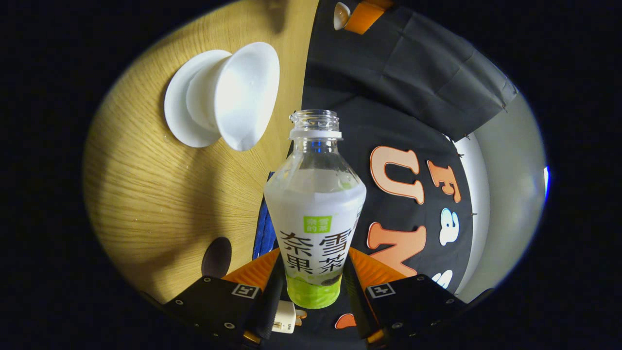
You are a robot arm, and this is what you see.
<question>Would the point at column 347, row 133 be farther from the viewpoint than the point at column 276, row 199?</question>
<answer>Yes</answer>
<question>Tell me if the point at column 342, row 62 is nearer to the camera than 40 centimetres.</question>
<answer>No</answer>
<question>Let me know the depth of the point at column 360, row 153. Tell me briefly.</question>
<answer>Maybe 65.5 centimetres.</answer>
